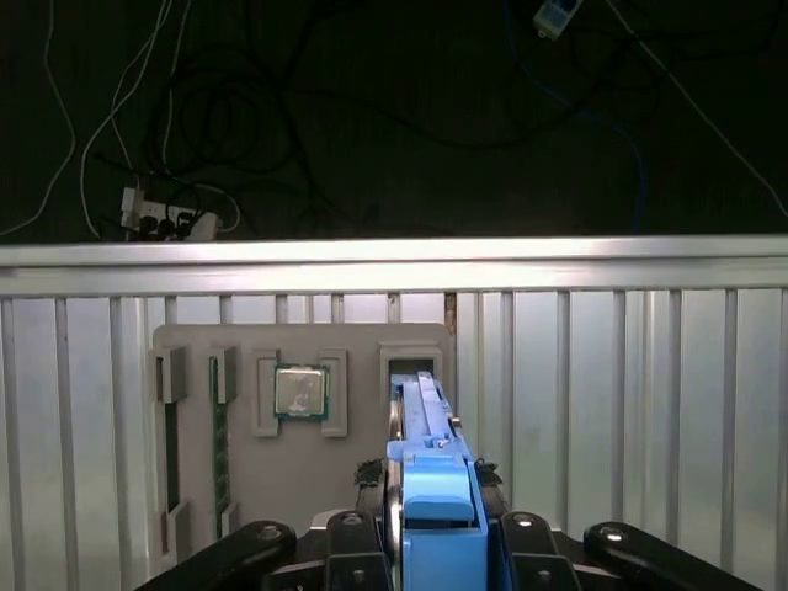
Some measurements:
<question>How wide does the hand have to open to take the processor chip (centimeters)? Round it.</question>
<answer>approximately 4 cm</answer>
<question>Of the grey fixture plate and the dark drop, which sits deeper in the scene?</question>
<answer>the dark drop</answer>
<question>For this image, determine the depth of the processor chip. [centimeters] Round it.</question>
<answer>approximately 32 cm</answer>
